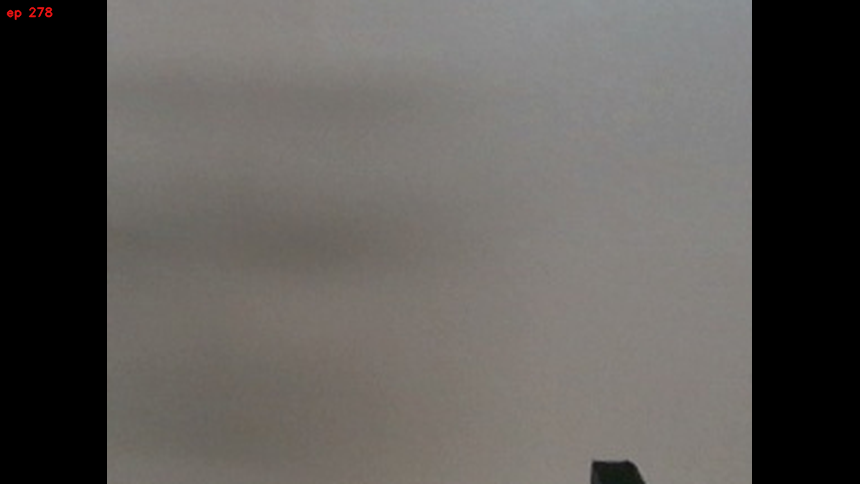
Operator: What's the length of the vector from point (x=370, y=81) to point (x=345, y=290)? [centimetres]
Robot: Approx. 14.4 cm.
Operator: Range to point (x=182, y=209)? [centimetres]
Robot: Approx. 59.0 cm.
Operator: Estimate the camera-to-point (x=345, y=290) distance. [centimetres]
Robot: Approx. 59.9 cm.
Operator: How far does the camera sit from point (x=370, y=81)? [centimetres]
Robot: Approx. 55.8 cm.
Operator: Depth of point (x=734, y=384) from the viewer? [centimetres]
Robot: Approx. 60.0 cm.
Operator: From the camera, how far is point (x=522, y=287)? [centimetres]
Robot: Approx. 59.1 cm.
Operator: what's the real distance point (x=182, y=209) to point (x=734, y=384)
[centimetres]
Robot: Approx. 39.3 cm.
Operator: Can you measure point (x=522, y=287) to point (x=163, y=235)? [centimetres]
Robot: Approx. 24.8 cm.
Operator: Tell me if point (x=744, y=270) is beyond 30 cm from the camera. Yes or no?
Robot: Yes.
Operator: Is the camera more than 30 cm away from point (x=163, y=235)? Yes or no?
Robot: Yes.
